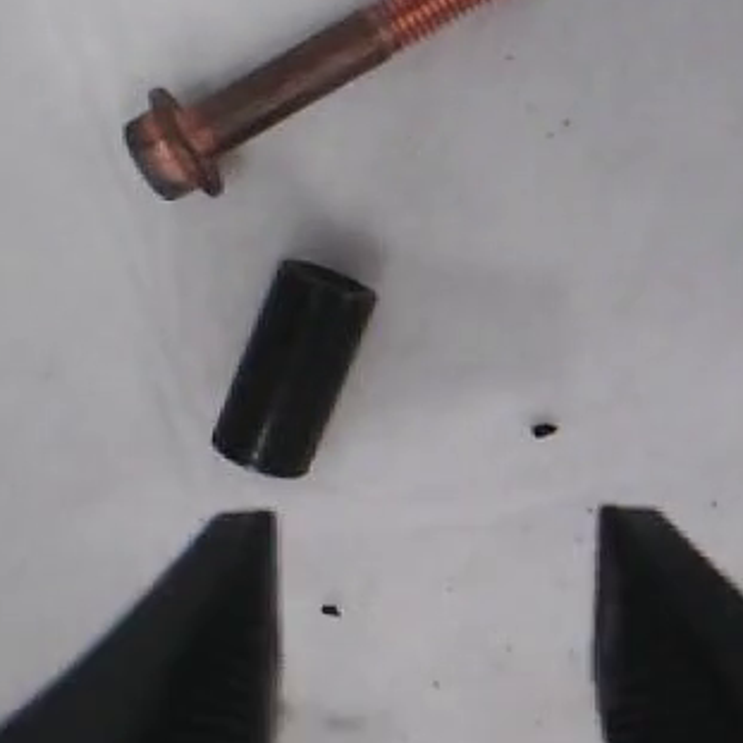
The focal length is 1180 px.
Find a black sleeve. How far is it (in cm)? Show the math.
Position in the image: (295, 369)
Opposite edges: (253, 468), (332, 271)
Size in the image = √((332 - 253)² + (468 - 271)²) = 212 px
Physical size ≈ 3.7 cm
Depth = focal length × physical size / size in the image = 1180 × 3.7 / 212 = 20.6 cm
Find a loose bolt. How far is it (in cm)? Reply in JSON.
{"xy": [328, 68], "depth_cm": 20.0}
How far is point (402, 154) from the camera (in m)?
0.208
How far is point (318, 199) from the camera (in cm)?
20.9
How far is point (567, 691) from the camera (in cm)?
21.6
